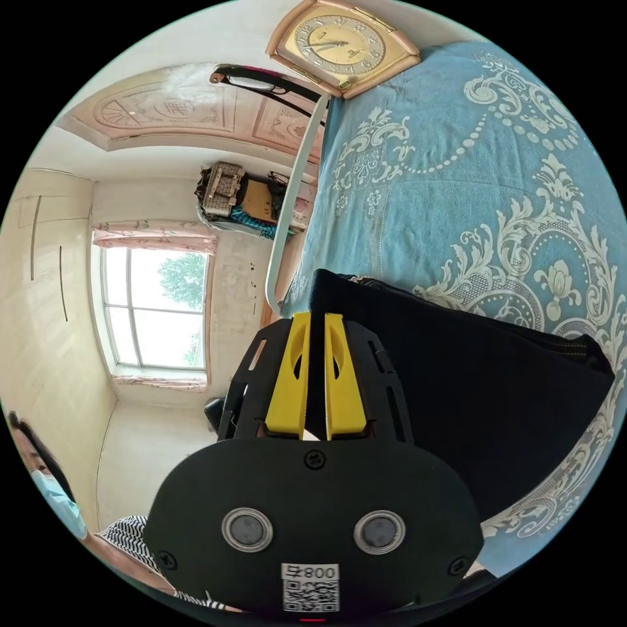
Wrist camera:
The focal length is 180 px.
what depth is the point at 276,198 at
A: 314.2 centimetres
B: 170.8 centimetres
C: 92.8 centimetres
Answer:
B
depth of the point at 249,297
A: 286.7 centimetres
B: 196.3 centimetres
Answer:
A
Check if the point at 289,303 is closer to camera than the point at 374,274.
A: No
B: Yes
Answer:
A
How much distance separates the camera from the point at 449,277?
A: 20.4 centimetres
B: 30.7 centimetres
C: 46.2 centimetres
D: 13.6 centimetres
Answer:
A
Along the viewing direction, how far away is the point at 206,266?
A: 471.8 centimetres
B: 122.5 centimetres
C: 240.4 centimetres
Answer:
C
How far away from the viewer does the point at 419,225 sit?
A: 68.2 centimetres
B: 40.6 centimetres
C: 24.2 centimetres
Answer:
C
